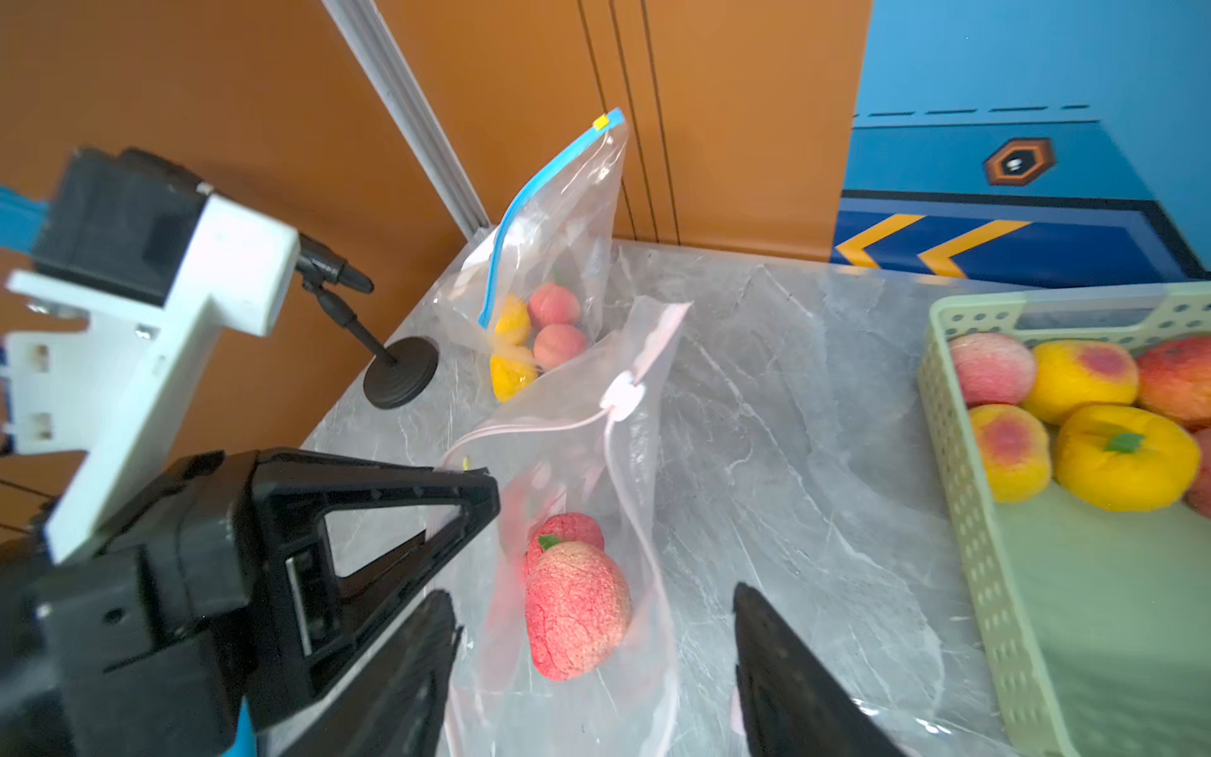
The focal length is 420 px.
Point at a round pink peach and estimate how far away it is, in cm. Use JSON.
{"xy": [994, 361], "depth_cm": 32.8}
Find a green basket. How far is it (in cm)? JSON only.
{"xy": [1091, 585], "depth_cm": 28.9}
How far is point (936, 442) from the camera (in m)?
0.361
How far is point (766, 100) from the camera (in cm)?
43.8
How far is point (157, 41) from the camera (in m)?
0.441
